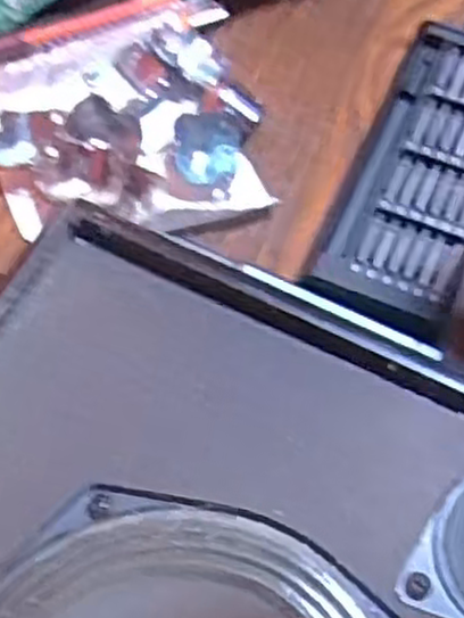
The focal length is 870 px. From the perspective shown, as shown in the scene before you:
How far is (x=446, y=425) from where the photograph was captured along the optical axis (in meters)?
0.253

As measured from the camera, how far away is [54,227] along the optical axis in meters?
0.277

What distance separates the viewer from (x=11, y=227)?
393 millimetres

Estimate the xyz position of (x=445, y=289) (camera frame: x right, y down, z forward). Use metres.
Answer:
(0.089, -0.008, 0.357)

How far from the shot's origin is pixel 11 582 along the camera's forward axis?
0.766 feet

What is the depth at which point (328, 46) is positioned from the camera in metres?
0.439

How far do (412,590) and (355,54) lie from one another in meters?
0.291

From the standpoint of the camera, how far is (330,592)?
0.230m

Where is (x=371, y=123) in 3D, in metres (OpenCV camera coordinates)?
(0.067, -0.087, 0.412)

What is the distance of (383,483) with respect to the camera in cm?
25.0

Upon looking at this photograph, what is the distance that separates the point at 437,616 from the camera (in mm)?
226

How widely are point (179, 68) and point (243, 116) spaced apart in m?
0.040

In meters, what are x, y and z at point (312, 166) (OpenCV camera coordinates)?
(0.038, -0.065, 0.404)

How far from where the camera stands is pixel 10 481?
253 millimetres
